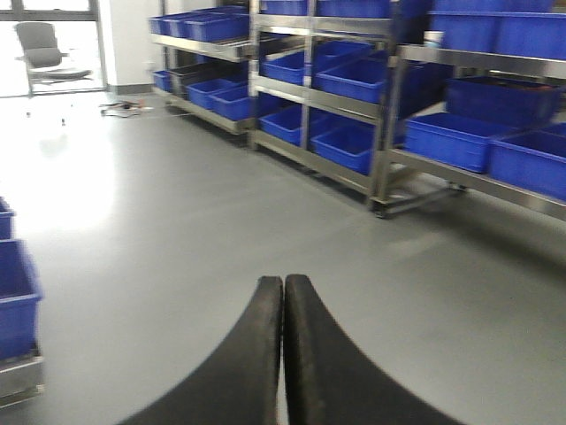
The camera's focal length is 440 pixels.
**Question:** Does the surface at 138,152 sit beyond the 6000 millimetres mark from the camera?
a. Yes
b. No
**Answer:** b

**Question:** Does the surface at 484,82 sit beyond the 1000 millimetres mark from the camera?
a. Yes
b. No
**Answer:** a

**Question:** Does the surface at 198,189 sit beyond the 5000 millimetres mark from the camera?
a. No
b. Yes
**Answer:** a

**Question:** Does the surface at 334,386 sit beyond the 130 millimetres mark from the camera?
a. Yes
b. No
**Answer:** b

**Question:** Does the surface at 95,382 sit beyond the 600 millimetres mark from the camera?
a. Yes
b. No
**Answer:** a

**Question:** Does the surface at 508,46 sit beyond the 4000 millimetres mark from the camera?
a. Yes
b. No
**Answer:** b

